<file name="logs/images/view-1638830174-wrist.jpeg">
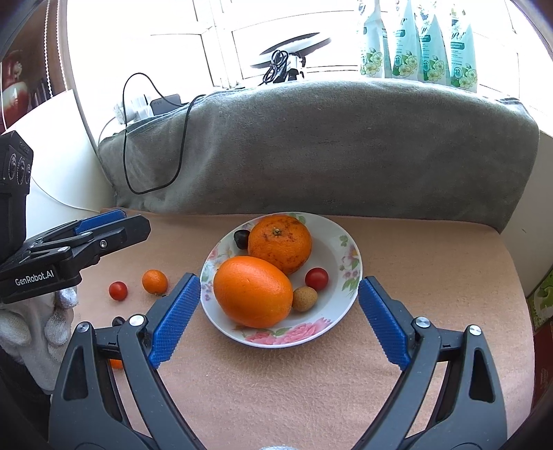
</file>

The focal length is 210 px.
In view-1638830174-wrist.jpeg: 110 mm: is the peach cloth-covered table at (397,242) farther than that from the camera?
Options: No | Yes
Yes

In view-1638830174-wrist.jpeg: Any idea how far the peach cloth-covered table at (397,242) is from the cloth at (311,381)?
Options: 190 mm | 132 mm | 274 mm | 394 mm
190 mm

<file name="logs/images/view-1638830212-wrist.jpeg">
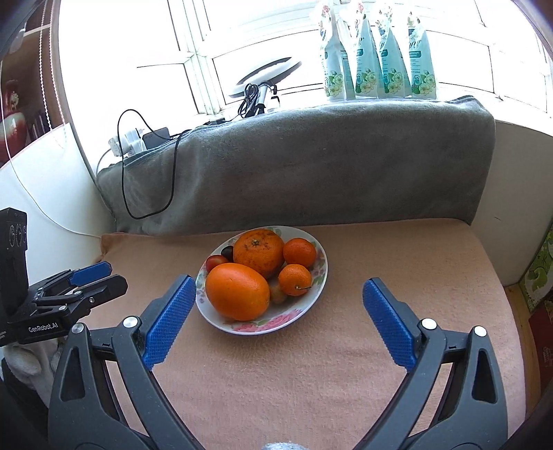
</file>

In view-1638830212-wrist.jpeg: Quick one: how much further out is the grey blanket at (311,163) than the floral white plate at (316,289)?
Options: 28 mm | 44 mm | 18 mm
44 mm

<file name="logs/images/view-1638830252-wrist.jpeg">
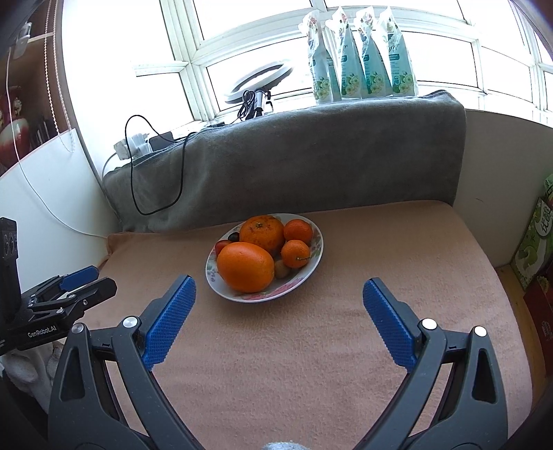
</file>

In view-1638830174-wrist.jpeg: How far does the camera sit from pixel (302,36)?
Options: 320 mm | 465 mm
465 mm

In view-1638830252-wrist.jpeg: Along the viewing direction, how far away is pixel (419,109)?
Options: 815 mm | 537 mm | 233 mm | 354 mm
233 mm

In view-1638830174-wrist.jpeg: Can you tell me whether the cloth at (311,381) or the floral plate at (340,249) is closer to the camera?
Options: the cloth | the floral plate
the cloth

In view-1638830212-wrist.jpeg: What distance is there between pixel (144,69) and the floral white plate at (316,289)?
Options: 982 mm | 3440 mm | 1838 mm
982 mm

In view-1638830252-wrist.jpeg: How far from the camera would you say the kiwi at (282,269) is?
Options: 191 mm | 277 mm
277 mm

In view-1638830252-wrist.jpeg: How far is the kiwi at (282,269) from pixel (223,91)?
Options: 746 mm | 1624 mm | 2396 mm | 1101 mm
1101 mm

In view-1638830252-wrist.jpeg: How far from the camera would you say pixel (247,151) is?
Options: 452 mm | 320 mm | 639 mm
320 mm

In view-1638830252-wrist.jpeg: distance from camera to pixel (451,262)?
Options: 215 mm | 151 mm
215 mm

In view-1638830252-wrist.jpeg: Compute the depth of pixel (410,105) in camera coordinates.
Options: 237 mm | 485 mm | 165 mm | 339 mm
237 mm

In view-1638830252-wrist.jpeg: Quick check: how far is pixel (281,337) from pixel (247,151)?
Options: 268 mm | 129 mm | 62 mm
268 mm

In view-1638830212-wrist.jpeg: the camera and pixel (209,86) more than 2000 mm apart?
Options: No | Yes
No

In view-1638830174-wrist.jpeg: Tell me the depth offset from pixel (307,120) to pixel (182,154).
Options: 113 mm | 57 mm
57 mm

